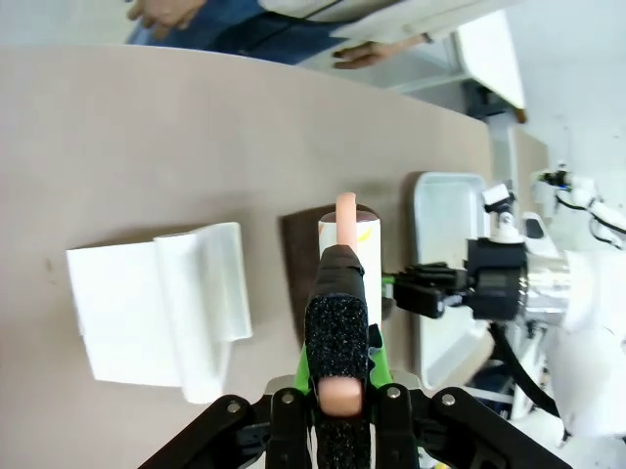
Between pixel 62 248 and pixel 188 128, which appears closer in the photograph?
pixel 62 248

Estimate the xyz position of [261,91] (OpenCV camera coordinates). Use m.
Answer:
(-0.051, -0.149, 0.333)

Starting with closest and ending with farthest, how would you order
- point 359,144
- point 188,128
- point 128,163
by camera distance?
1. point 128,163
2. point 188,128
3. point 359,144

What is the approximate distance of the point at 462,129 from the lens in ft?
2.21

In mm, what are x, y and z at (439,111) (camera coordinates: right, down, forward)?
(235, -238, 602)

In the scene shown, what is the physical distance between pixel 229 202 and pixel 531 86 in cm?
349.3

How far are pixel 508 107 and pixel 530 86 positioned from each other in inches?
12.95

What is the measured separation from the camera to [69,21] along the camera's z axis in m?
0.75

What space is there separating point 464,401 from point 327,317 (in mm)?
53

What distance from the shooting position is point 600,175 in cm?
235.8

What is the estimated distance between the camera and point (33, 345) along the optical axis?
0.20m

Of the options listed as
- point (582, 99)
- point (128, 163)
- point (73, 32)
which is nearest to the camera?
point (128, 163)

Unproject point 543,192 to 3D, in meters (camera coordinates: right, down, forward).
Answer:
(1.614, -0.329, 2.113)

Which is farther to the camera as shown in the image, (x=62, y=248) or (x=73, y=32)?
(x=73, y=32)

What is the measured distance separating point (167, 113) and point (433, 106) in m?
0.49

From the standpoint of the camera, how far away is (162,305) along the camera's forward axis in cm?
21.1

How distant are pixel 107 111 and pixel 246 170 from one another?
141 millimetres

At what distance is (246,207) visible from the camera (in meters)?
0.33

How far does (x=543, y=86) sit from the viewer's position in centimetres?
258.7

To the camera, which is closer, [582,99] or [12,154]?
[12,154]

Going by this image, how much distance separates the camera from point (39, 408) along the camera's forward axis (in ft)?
0.63

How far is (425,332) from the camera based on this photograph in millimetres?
573

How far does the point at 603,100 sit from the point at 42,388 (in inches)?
142.26
